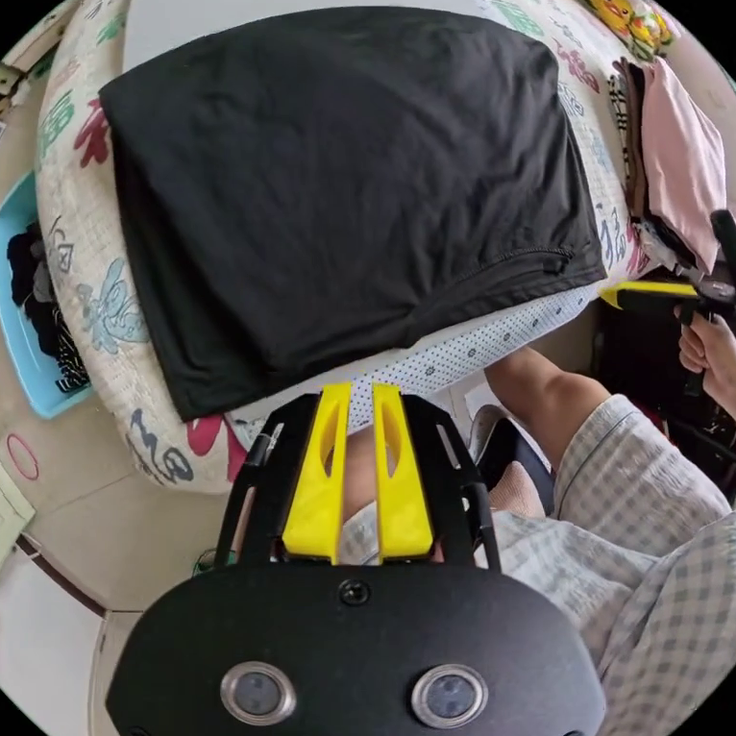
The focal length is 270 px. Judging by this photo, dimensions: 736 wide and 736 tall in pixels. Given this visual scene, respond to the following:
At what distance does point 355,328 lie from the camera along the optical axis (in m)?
0.22

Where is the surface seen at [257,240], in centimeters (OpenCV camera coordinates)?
(-8.1, -9.5, 17.8)

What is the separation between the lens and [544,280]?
267 millimetres

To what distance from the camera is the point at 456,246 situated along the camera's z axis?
0.22 metres

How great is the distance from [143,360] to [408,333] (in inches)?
9.85

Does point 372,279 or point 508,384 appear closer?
point 372,279

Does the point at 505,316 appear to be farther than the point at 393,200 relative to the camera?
Yes

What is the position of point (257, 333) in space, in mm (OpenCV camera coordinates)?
(-85, -27, 197)

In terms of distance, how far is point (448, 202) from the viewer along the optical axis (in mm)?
209

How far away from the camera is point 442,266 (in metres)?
0.23

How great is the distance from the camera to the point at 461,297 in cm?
24.2

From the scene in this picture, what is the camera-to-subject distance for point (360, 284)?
0.21 meters

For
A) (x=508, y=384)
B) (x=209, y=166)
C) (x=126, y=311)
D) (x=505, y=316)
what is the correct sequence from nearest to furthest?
1. (x=209, y=166)
2. (x=126, y=311)
3. (x=505, y=316)
4. (x=508, y=384)

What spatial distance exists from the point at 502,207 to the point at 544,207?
0.228 ft

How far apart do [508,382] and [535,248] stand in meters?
0.32

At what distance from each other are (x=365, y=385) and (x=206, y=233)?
7.58 inches

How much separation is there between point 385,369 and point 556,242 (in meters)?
0.25

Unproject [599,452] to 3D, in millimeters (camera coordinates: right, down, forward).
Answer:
(301, 104, 263)

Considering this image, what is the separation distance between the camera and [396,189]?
0.640ft

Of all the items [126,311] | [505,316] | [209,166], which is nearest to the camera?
[209,166]

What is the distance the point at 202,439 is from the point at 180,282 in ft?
0.49

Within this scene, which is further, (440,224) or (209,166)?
(440,224)

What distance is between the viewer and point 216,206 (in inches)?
6.28
